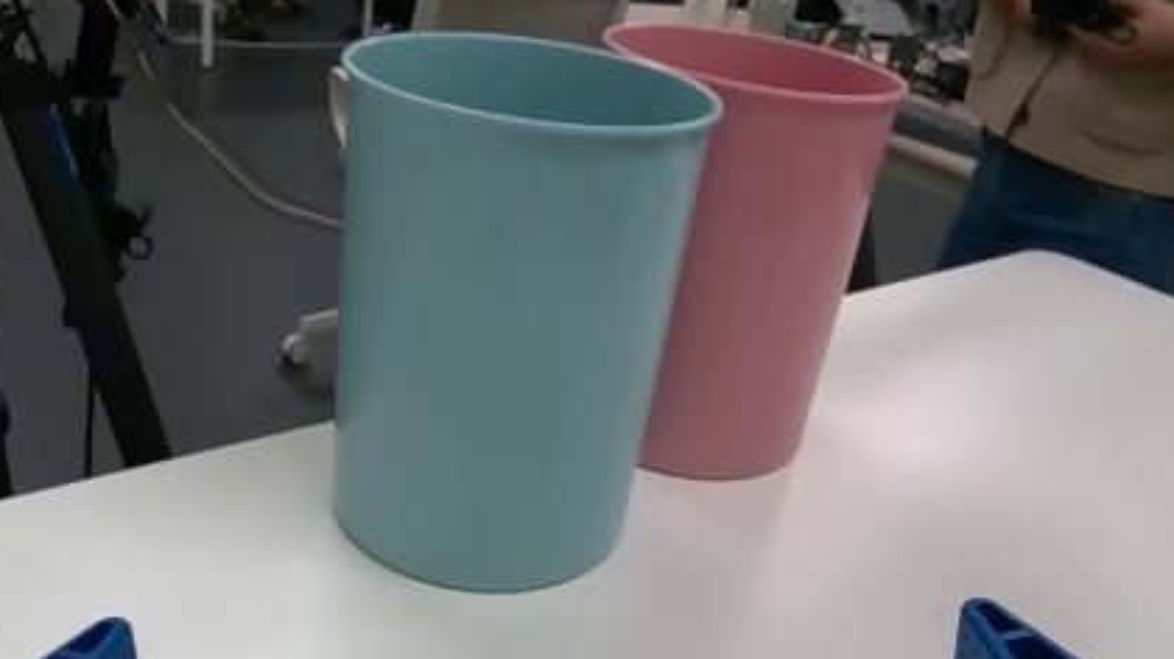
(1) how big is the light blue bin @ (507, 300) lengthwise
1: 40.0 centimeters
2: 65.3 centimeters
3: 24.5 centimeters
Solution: 3
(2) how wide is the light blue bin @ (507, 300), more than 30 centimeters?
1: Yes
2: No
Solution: 2
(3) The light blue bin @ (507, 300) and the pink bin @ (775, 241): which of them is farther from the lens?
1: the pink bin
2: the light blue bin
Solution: 1
